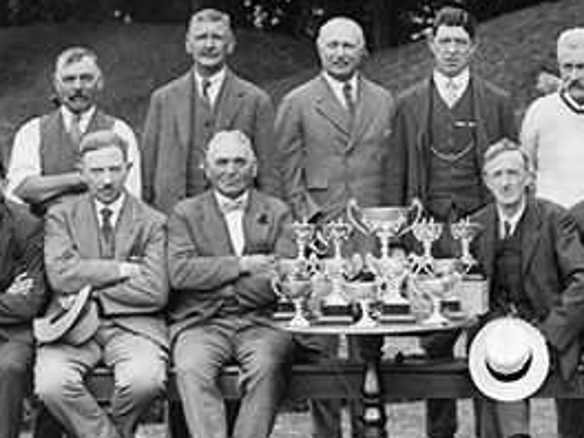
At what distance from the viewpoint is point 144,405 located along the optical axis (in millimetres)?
6892

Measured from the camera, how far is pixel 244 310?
280 inches

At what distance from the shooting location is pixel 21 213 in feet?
24.3

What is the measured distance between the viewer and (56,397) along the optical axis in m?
6.89

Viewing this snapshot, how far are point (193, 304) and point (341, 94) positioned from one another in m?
1.23

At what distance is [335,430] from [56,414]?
4.87 ft

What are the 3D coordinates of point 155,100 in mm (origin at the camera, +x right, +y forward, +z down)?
(-629, 7707, -549)

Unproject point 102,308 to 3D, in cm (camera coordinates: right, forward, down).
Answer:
(-81, 716, 38)

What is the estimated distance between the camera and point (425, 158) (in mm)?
7424

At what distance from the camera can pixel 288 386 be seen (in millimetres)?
6984

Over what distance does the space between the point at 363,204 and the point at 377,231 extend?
0.72 m

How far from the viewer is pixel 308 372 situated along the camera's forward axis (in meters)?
6.96

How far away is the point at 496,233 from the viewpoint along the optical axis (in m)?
6.94

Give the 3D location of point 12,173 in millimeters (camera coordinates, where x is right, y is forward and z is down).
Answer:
(-1278, 7647, -208)

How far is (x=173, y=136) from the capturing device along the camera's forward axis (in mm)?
7674

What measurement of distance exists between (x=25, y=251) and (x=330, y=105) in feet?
4.98

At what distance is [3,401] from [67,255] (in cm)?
67

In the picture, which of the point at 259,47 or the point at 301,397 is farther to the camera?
the point at 259,47

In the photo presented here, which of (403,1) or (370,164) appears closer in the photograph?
(370,164)

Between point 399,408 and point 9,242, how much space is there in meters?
3.19

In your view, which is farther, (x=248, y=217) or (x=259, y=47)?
(x=259, y=47)
